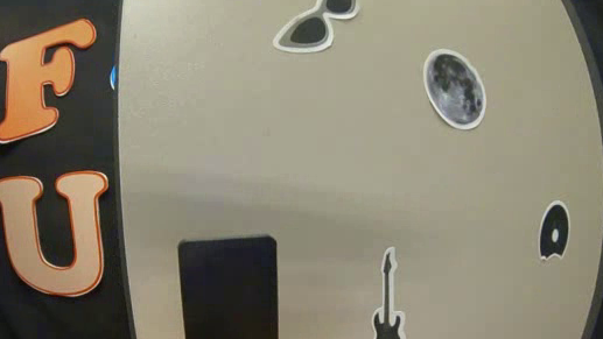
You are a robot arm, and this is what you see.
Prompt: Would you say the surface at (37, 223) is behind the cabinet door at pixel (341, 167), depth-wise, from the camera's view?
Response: Yes

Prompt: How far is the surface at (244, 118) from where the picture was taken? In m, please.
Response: 0.162

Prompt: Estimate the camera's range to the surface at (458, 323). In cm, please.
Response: 18.2

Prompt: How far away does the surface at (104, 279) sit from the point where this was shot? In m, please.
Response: 0.651

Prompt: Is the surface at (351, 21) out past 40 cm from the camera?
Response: No

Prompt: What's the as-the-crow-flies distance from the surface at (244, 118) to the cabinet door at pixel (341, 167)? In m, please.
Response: 0.049

